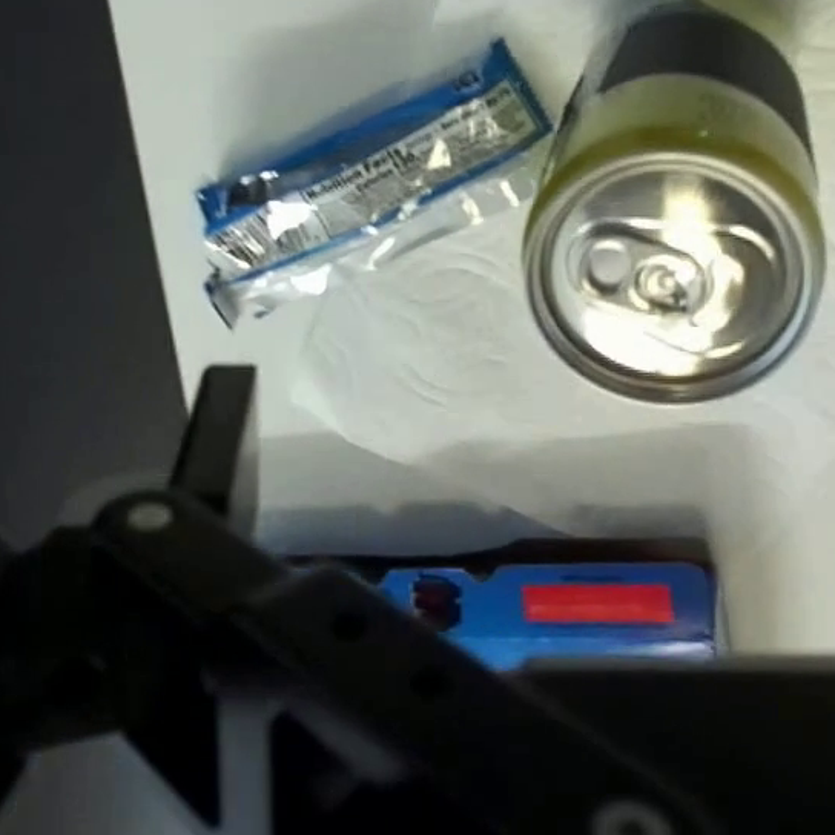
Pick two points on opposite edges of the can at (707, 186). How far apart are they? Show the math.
True span ≈ 5.2 cm
Edges: (530, 210), (815, 173)
Span in the image = √((815 − 530)² + (210 − 173)²) = 287 px
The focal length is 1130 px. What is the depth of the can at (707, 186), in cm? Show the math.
Distance from the camera = focal length × true span ÷ span in the image = 1130 × 5.2 ÷ 287 = 20.5 cm
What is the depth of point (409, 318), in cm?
40.2
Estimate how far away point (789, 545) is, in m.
0.403
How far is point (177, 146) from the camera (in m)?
0.398
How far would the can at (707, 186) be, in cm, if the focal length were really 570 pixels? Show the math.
Distance from the camera = focal length × true span ÷ span in the image = 570 × 5.2 ÷ 287 = 10.3 cm
